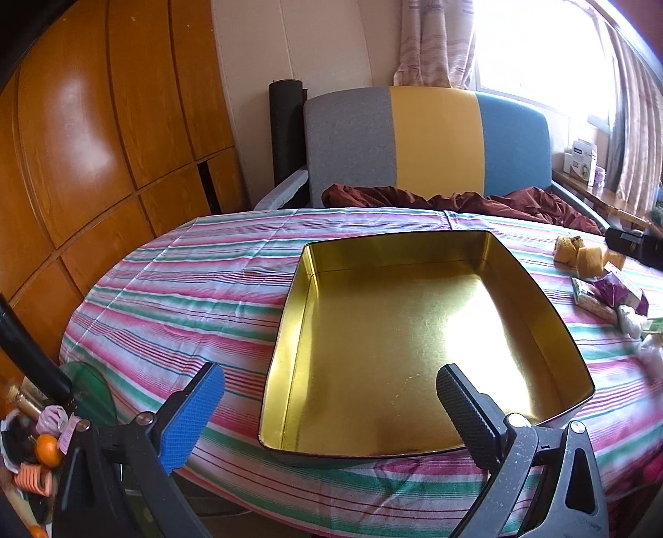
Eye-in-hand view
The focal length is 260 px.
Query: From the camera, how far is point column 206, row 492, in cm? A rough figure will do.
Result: about 15 centimeters
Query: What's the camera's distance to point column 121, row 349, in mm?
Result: about 299 millimeters
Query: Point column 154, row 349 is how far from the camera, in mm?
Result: about 296 millimeters
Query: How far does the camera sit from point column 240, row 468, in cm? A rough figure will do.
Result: about 17 centimeters
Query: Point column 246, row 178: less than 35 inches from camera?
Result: no
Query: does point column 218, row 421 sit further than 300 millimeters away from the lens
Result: no
